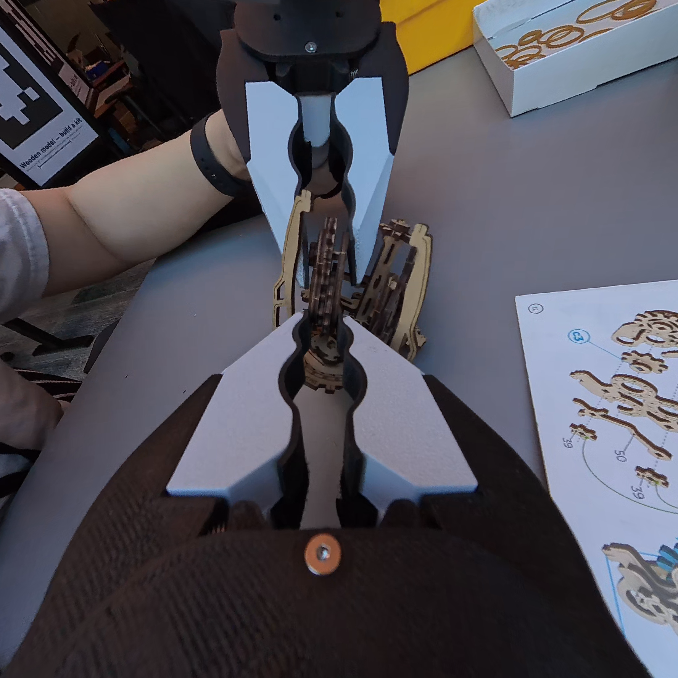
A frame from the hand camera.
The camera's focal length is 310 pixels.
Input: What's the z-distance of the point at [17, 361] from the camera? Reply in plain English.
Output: That's 204.7cm.
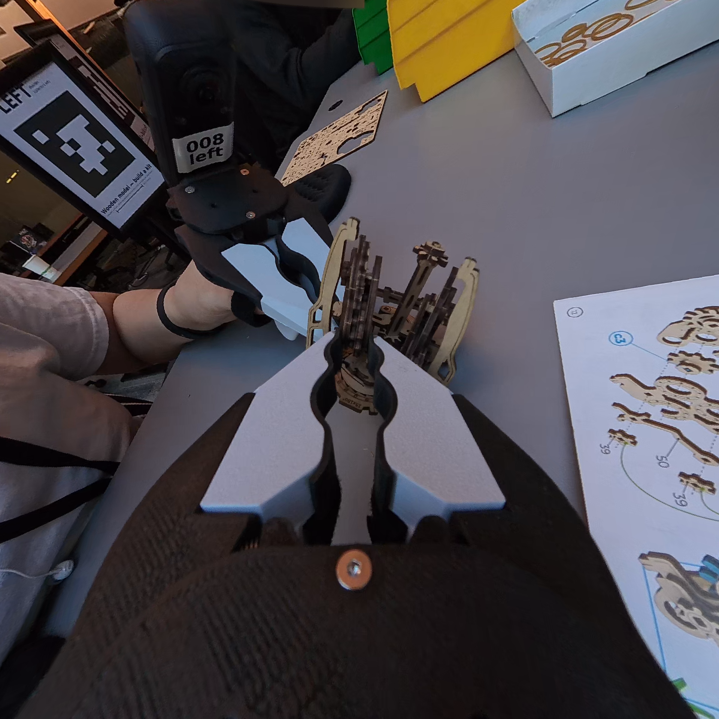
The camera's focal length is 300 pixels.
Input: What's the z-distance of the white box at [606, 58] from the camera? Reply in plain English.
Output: That's 21.0cm.
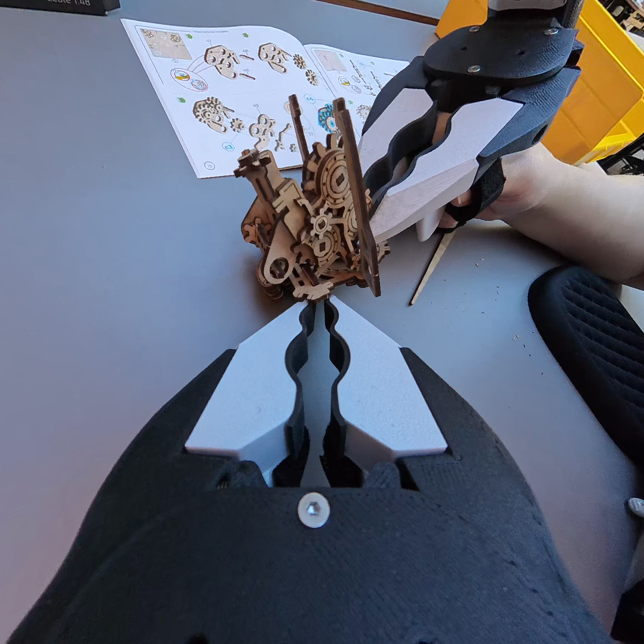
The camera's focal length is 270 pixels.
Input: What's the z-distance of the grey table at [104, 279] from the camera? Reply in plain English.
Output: That's 13.2cm.
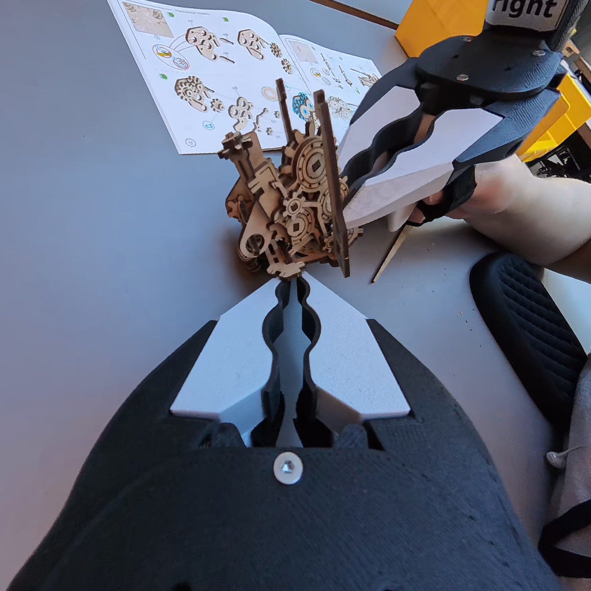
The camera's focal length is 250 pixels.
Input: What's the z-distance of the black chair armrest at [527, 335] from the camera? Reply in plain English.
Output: That's 24.4cm.
